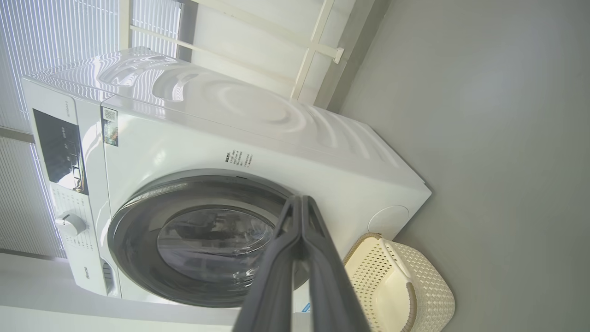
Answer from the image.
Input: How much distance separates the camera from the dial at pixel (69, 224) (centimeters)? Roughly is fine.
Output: 49 centimetres
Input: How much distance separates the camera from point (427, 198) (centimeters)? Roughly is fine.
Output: 57 centimetres
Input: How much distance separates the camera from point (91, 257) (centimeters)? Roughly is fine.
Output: 57 centimetres
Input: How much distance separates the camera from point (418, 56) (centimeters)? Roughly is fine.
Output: 75 centimetres
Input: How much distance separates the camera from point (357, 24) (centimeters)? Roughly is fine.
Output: 109 centimetres
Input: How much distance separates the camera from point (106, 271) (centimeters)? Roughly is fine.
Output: 61 centimetres
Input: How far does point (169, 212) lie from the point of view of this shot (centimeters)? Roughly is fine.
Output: 48 centimetres
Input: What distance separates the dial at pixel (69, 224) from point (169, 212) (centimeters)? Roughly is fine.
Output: 23 centimetres
